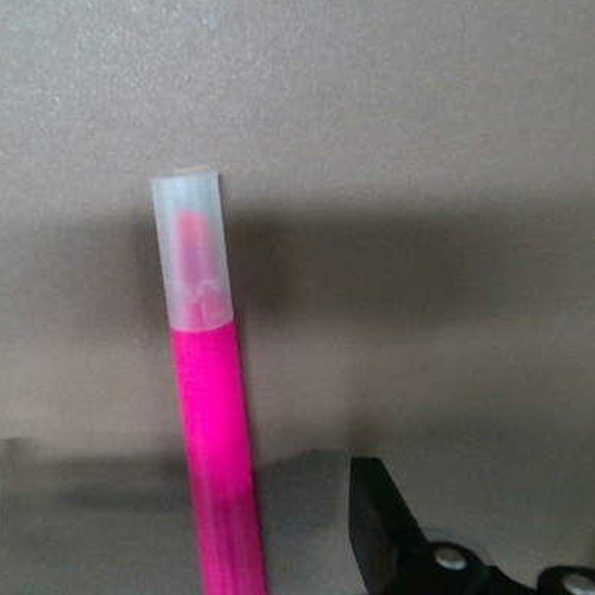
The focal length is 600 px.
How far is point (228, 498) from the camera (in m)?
0.144
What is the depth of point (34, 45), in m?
0.138
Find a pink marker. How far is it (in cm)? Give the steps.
Pixel: (185, 199)
Opposite edges: (179, 396), (242, 389)
Apparent span = √((242 − 179)² + (396 − 389)²) = 63 px
Actual span ≈ 1.5 cm
Depth = focal length × actual span / apparent span = 600 × 1.5 / 63 = 14.3 cm
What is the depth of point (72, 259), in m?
0.145
